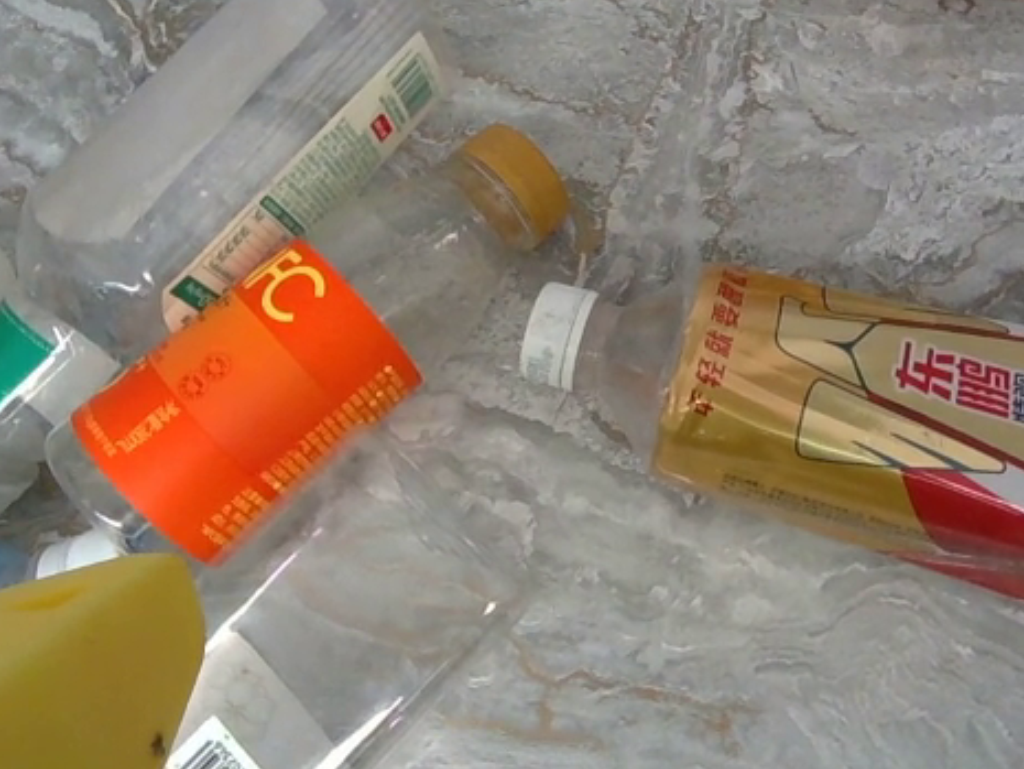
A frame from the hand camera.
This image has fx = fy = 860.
Quick check: is the orange-labelled bottle at (x=249, y=395) narrow enough for fingers that open to 1.3in? No
Could you check if the gold-and-red labelled bottle at (x=919, y=417) is to the left or right of the orange-labelled bottle at (x=249, y=395) in this image? Right
